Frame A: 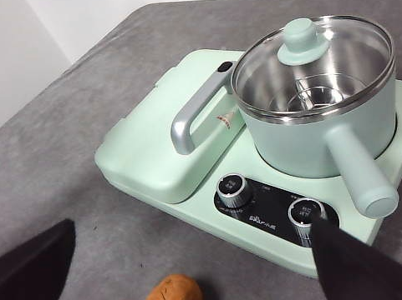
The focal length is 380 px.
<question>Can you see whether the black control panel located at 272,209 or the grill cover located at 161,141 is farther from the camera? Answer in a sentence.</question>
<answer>My answer is the grill cover.</answer>
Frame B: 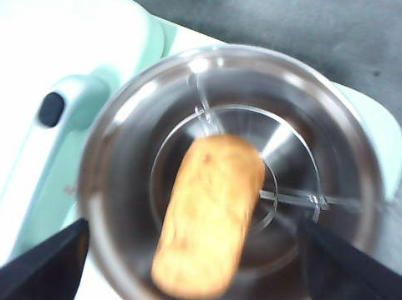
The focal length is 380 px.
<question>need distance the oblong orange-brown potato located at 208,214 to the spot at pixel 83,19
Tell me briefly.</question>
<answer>About 16.1 centimeters, straight-line.</answer>
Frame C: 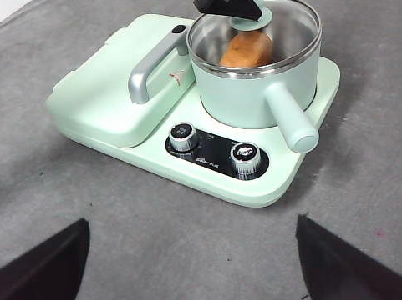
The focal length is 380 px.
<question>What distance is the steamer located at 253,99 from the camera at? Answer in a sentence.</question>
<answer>I'd say 42.6 centimeters.</answer>
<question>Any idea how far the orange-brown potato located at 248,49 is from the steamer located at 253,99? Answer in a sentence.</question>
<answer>The distance is about 6.1 centimeters.</answer>
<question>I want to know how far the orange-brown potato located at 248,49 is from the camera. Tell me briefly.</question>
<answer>43.6 centimeters from the camera.</answer>
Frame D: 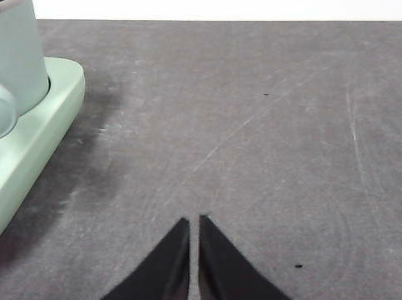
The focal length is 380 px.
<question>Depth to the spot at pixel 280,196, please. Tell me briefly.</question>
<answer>30.4 centimeters, roughly.</answer>
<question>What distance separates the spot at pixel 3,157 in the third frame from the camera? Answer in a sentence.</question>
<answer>Its depth is about 58.9 centimeters.</answer>
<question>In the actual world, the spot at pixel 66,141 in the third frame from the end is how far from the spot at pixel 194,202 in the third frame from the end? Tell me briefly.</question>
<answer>9.8 centimeters or so.</answer>
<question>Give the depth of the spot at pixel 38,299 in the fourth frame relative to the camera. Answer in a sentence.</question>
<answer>The depth is 22.8 centimeters.</answer>
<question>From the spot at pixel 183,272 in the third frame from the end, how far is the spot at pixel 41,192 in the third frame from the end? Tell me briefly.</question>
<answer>~11.3 centimeters</answer>
